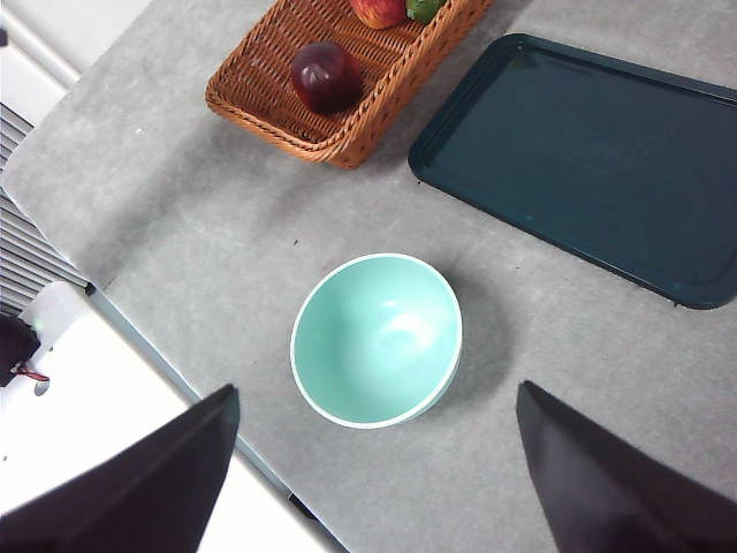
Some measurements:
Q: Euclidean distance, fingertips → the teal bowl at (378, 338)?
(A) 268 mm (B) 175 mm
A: (A) 268 mm
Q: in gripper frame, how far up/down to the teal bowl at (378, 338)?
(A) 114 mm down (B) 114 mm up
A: (A) 114 mm down
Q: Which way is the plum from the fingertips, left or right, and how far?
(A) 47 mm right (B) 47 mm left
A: (B) 47 mm left
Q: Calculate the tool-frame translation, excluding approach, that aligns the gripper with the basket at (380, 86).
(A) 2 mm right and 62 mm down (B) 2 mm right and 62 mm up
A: (B) 2 mm right and 62 mm up
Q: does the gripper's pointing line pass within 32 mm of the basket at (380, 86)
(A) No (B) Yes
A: (A) No
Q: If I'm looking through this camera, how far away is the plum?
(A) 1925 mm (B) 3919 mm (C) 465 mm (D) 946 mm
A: (C) 465 mm
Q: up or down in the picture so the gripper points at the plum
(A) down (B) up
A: (B) up
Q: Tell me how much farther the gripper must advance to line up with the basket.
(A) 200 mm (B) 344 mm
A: (B) 344 mm
